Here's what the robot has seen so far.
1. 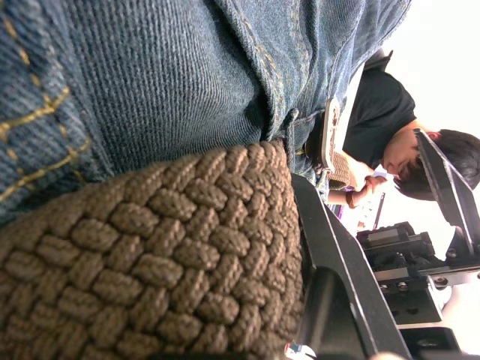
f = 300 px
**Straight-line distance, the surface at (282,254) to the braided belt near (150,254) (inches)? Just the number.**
1.0

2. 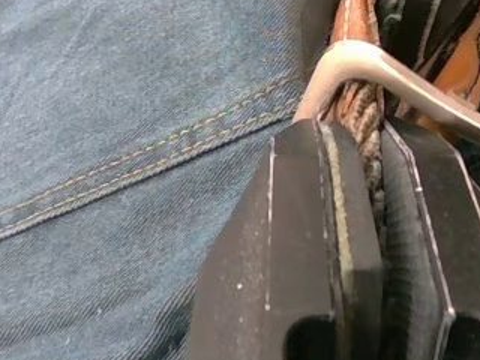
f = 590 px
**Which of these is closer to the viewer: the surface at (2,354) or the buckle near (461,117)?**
buckle near (461,117)

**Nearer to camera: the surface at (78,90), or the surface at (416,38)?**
surface at (416,38)

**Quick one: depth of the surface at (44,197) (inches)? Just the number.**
8.0

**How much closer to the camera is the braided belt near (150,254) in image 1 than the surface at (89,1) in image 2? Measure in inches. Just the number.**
6.8

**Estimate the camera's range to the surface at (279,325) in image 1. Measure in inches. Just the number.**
2.3

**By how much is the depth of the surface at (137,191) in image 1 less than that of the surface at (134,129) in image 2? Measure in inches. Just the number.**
5.5

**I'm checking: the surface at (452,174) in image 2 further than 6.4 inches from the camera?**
no

